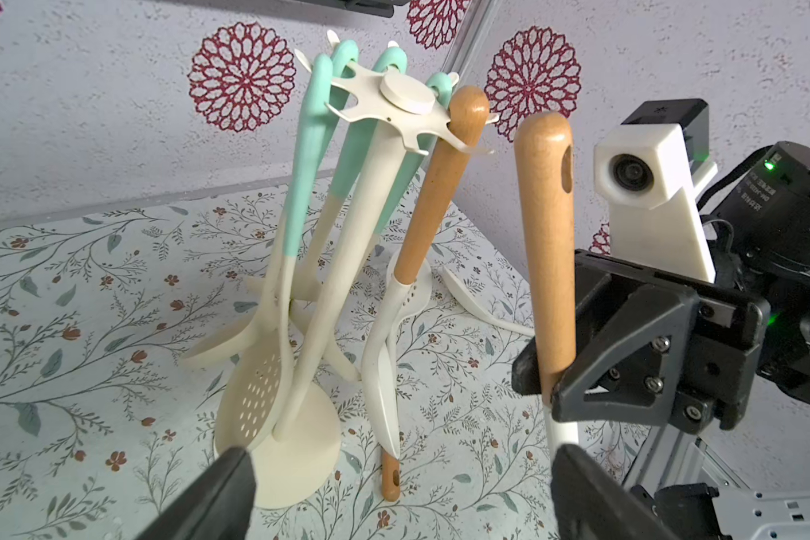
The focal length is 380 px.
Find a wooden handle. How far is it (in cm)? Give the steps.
Position in the image: (545, 241)
Opposite edges: (540, 113), (565, 370)
Span in the image = sqrt((565 - 540)**2 + (370 - 113)**2) = 258 px
True span ~ 10.0 cm
Depth = focal length * true span / span in the image = 380 * 10.0 / 258 = 14.7 cm
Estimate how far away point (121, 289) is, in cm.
48.4
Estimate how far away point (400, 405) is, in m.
0.52
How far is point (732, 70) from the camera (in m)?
0.55
